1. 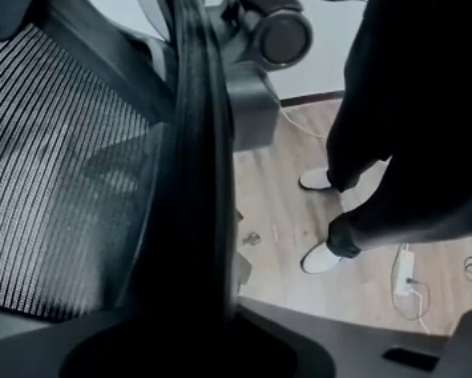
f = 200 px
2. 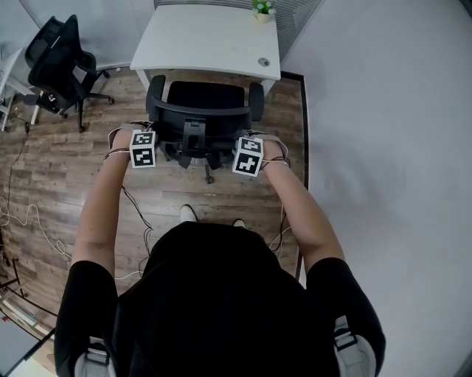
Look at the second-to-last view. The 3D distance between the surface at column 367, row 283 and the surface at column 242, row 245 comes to 69.5 cm.
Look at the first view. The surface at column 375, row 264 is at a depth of 96.1 cm.
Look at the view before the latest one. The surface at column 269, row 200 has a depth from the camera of 111.5 cm.
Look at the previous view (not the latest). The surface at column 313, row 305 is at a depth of 89.0 cm.
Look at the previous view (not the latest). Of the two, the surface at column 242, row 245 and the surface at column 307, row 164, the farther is the surface at column 307, row 164.
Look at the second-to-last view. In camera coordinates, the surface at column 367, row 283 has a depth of 92.5 cm.
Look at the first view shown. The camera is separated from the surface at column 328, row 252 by 94.2 cm.
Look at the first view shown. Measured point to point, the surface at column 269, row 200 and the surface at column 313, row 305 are 58.7 cm apart.
